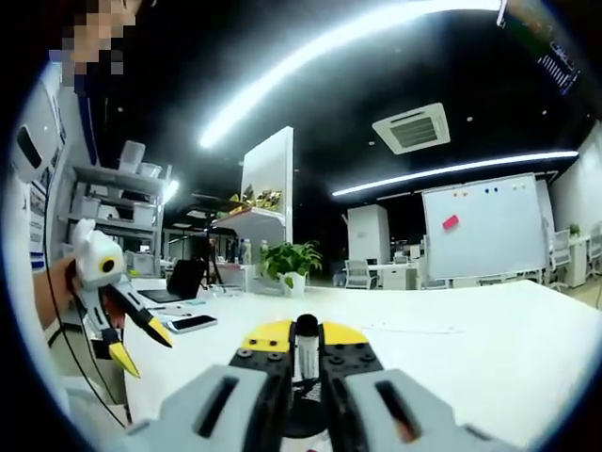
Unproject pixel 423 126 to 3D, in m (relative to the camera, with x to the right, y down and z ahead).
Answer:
(1.459, -1.280, 2.004)

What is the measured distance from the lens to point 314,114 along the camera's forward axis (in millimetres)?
2371

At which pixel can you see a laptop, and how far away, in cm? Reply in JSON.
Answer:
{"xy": [183, 280], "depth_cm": 90.2}

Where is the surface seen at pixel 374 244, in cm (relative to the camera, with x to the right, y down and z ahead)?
(188.8, 51.6, 554.8)

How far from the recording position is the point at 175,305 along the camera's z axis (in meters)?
0.640

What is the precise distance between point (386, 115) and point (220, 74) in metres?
2.127

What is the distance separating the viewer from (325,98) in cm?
206.8

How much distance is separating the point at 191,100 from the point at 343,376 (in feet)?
9.732

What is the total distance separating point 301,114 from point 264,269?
84.93 inches

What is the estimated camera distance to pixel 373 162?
138.55 inches

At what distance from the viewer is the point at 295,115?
238.9 centimetres

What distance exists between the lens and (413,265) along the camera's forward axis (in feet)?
10.049

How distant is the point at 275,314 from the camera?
0.687 m

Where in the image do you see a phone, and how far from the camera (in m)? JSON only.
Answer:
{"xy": [191, 324], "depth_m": 0.443}

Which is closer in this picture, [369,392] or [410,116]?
[369,392]

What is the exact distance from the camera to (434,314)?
19.89 inches

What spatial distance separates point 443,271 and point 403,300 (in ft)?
1.633

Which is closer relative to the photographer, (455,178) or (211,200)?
(211,200)

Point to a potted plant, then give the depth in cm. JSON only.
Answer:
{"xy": [293, 265], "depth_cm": 103.2}

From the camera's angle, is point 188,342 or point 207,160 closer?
point 188,342
